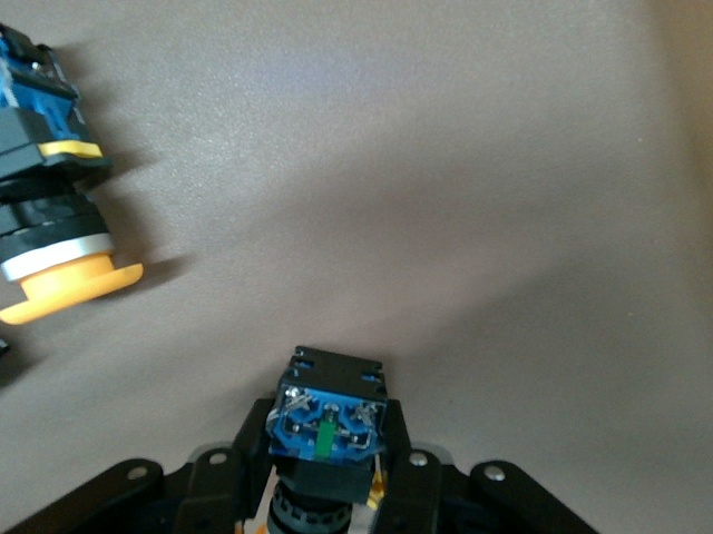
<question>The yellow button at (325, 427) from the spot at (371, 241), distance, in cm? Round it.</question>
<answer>6</answer>
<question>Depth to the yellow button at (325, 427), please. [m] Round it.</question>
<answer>0.13</answer>
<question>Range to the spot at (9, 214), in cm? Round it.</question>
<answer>12</answer>
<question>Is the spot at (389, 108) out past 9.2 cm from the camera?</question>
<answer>Yes.</answer>
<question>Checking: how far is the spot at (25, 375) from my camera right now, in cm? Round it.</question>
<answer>16</answer>
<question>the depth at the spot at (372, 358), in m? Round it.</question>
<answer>0.16</answer>
